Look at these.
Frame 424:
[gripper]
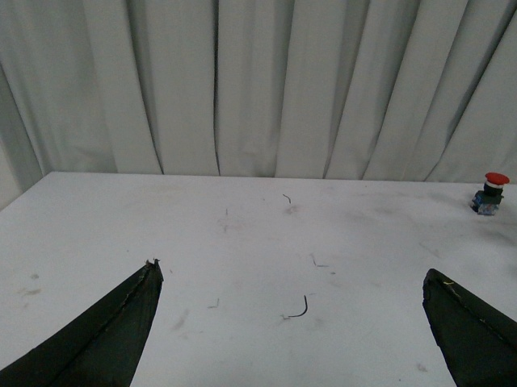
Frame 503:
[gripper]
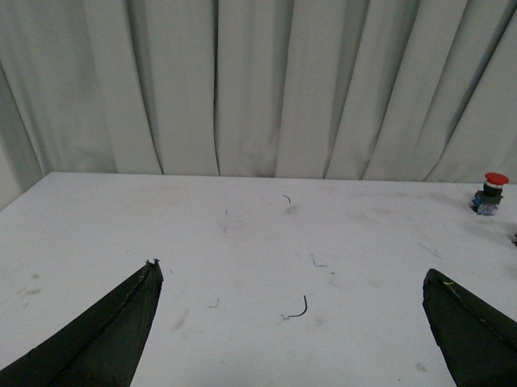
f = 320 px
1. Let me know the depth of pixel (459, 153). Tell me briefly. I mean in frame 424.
It's roughly 665 mm from the lens.
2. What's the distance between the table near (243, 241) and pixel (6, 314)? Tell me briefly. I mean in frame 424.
Roughly 314 mm.
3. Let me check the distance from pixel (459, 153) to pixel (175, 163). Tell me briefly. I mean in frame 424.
The distance is about 593 mm.
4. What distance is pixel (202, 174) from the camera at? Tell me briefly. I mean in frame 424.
About 696 mm.
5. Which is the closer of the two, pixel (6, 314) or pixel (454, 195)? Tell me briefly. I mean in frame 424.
Looks like pixel (6, 314).
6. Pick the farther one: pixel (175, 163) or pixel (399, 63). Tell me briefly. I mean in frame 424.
Pixel (175, 163) is deeper.
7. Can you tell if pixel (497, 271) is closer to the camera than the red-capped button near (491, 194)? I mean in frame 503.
yes
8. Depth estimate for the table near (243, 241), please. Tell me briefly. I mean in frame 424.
Roughly 516 mm.
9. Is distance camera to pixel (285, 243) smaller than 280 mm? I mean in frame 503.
no
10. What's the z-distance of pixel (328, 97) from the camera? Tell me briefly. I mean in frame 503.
It's about 579 mm away.
